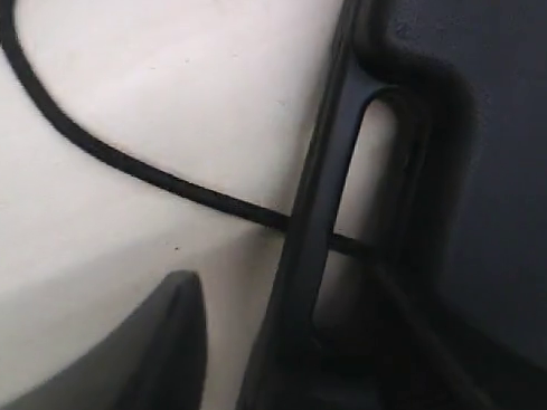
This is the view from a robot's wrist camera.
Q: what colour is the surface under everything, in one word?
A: white
Q: camera distance: the spot at 346,63 less than the spot at 19,296?
A: yes
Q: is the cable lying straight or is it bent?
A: bent in a curve
Q: how far away is the spot at 97,241 from the camera in this shot
A: approx. 232 mm
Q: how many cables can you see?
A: there's one cable.
Q: is the spot at 295,78 more distant from the lens than the handle bar at 324,212
A: yes
Q: What's the camera depth reading for the spot at 253,146?
A: approx. 235 mm
